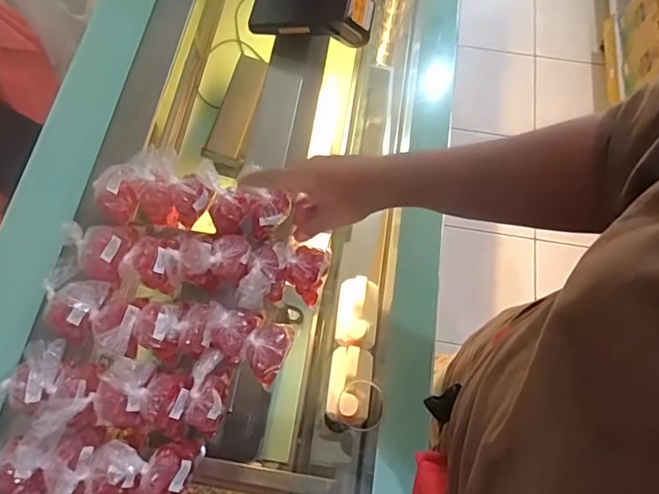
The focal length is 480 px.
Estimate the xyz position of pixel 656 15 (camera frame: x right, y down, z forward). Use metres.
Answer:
(0.924, -0.655, 1.375)

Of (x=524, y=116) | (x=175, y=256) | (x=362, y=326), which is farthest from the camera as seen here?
(x=524, y=116)

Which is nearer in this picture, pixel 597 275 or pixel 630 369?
pixel 630 369

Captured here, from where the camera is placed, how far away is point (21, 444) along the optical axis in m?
0.512

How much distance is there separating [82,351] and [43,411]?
11.0 centimetres

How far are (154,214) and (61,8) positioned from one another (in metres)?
0.839

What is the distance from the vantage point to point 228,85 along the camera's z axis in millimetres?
1147

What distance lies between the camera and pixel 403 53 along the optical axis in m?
1.391

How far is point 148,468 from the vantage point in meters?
0.507

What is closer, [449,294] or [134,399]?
[134,399]

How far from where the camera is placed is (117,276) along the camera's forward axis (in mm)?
602

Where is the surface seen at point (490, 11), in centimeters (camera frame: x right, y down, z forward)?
(63.9, -93.6, 192.1)

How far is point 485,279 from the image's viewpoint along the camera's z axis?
165.4cm

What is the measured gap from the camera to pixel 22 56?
111.3 cm

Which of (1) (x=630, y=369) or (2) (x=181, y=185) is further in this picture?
(2) (x=181, y=185)

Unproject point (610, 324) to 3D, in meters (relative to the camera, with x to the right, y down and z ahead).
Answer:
(0.152, 0.042, 0.265)

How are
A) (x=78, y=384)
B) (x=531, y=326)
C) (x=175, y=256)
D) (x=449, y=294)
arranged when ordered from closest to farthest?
(x=531, y=326) < (x=78, y=384) < (x=175, y=256) < (x=449, y=294)

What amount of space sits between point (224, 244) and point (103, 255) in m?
0.152

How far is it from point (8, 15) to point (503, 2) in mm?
1692

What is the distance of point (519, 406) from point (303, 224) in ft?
1.145

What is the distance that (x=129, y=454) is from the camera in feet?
1.634

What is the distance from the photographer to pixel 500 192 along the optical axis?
1.581 ft

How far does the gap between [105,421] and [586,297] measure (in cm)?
49.4
